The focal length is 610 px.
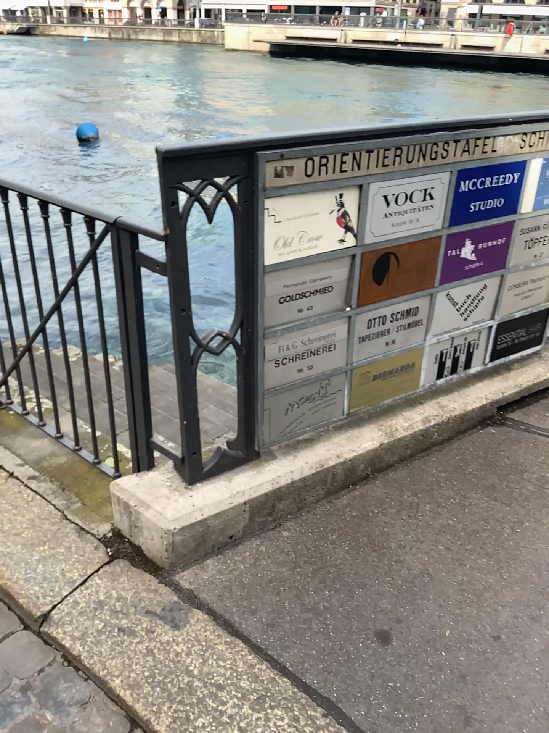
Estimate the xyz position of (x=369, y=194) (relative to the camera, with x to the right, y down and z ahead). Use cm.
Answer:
(27, -46, 173)

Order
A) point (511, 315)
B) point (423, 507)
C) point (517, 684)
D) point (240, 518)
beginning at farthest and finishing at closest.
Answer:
point (511, 315) → point (423, 507) → point (240, 518) → point (517, 684)

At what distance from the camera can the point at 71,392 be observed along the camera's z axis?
8.13 feet

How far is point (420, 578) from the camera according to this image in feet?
5.94

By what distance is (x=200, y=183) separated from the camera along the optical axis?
150 cm

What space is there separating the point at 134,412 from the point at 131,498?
27cm

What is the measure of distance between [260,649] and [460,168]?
4.93 ft

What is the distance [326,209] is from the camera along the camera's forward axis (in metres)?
1.68

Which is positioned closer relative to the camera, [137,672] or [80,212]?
[137,672]

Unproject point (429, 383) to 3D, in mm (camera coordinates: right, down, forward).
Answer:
(573, 93, 2256)

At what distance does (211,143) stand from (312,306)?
1.84 ft

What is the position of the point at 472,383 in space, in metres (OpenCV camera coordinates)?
(0.78, 0.10, 2.40)

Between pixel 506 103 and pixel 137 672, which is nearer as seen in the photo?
pixel 137 672

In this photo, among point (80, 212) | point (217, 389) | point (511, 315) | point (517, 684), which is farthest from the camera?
point (217, 389)

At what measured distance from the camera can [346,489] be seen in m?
2.14

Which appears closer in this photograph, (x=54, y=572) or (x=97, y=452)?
(x=54, y=572)

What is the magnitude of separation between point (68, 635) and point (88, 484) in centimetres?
62

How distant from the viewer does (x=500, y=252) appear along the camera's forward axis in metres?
2.15

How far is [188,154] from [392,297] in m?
0.83

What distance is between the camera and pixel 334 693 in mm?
1516

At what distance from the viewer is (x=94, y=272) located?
186 centimetres

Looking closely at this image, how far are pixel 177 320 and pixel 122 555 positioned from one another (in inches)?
31.1

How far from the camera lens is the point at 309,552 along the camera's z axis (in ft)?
6.24
